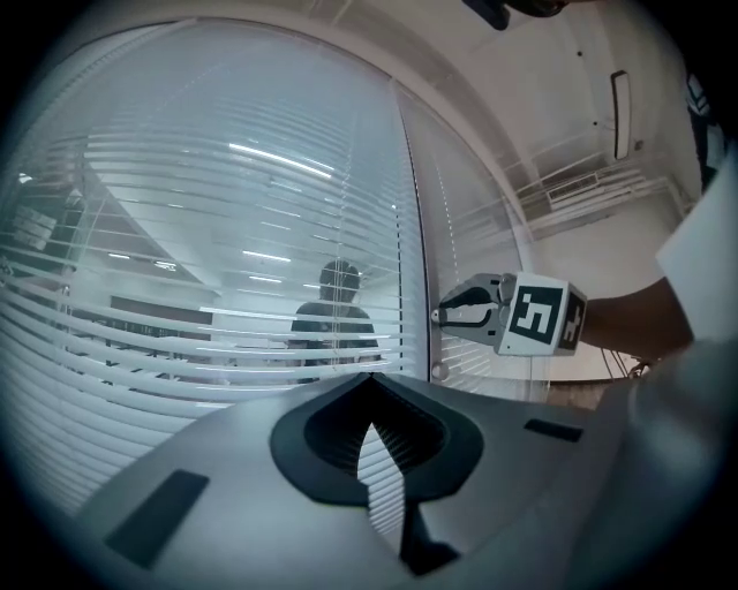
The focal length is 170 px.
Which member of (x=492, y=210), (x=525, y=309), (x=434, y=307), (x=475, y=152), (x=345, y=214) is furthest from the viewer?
(x=475, y=152)

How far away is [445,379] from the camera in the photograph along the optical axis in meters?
0.276

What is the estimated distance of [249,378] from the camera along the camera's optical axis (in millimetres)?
145

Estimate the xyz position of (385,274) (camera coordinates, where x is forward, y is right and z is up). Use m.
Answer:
(0.262, 0.025, 0.027)

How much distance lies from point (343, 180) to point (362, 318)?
22.0cm

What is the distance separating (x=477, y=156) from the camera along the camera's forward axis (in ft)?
3.242

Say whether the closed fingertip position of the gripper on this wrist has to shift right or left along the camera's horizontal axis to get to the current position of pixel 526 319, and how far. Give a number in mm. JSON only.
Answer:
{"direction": "right", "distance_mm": 149}

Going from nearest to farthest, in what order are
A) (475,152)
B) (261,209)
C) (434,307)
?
(261,209), (434,307), (475,152)

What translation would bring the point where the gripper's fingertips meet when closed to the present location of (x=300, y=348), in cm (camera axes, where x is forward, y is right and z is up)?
(7.1, -8.5, -0.9)

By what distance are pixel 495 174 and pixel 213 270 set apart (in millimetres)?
1975

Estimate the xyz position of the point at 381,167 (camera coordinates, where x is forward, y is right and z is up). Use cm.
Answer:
(30.8, 2.4, 25.4)

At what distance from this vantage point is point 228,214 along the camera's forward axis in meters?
0.154

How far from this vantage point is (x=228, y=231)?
0.500 ft

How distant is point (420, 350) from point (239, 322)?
25.4cm

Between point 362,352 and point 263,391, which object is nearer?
point 263,391

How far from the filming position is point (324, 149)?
0.240 m

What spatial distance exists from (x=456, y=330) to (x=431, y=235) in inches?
7.79

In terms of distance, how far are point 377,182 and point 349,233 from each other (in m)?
0.139

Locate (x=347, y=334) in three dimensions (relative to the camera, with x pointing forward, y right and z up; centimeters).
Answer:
(21.6, -2.8, -5.4)

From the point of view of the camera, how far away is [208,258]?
0.452ft

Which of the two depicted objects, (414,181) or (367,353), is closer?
(367,353)

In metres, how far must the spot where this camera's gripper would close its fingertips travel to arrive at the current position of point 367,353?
0.119

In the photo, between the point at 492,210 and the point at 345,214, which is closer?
the point at 345,214

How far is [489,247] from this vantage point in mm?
600

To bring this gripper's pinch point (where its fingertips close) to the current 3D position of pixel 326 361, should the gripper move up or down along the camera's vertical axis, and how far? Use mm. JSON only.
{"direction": "down", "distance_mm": 29}

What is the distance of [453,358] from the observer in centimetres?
32.3

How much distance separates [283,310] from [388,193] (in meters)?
0.276
